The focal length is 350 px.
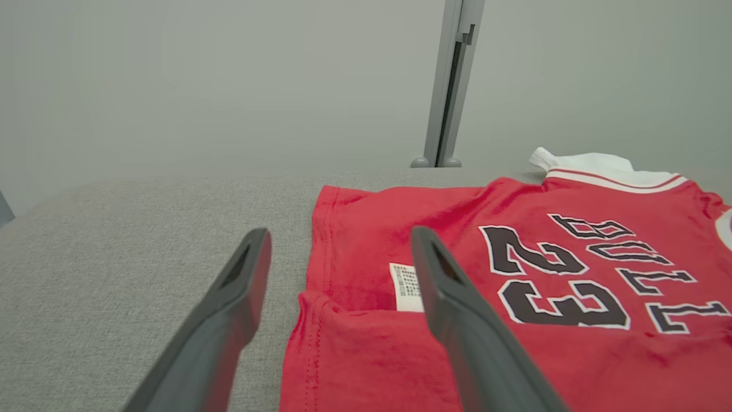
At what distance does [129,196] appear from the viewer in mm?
365

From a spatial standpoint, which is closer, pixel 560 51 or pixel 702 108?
pixel 560 51

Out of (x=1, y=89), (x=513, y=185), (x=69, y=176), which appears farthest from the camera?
(x=69, y=176)

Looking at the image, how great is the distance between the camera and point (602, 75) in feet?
2.379

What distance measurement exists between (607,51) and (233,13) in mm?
724

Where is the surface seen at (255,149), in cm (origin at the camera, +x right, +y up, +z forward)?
(-23.6, 12.2, 73.9)

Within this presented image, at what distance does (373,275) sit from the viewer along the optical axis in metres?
0.239

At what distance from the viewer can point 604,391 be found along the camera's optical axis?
0.172 m

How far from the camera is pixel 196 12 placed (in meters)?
0.602

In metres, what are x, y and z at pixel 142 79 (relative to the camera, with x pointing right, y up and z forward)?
(-0.430, 0.243, 0.646)

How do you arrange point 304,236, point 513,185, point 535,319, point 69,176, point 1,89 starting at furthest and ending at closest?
point 69,176 > point 1,89 > point 513,185 > point 304,236 > point 535,319

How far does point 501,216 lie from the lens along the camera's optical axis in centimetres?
30.9

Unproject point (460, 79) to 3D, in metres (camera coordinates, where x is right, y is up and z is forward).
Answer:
(0.190, 0.255, 0.711)

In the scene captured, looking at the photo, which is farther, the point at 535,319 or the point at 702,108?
the point at 702,108

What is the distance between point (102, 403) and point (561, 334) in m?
0.251

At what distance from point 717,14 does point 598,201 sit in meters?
0.685

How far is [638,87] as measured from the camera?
0.742 metres

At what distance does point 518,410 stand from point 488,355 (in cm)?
1.1

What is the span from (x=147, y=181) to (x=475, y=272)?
37.6cm

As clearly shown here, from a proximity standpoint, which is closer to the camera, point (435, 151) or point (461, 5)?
point (461, 5)

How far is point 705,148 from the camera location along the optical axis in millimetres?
832

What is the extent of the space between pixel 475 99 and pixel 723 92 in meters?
0.563

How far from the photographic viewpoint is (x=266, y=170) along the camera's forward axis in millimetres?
767
